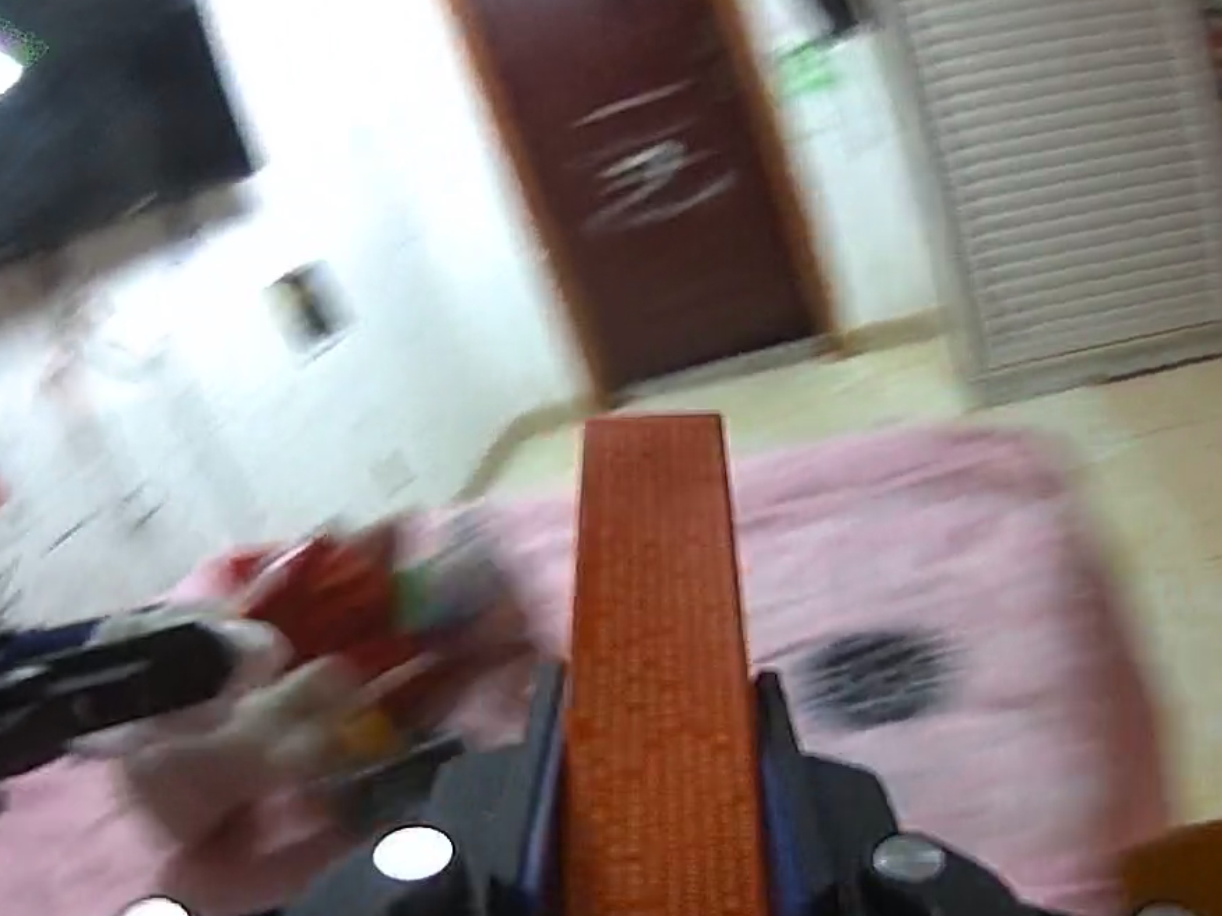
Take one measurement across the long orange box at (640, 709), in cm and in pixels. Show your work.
Actual size ≈ 2.4 cm
Opposite edges: (567, 710), (752, 708)
Apparent size = √((752 − 567)² + (710 − 708)²) = 185 px
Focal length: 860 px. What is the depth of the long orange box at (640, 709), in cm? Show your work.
Depth = focal length × actual size / apparent size = 860 × 2.4 / 185 = 11.2 cm
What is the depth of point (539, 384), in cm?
293.0
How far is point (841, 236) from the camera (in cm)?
253.5
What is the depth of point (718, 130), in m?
2.53
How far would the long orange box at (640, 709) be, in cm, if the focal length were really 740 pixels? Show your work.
Depth = focal length × actual size / apparent size = 740 × 2.4 / 185 = 9.6 cm
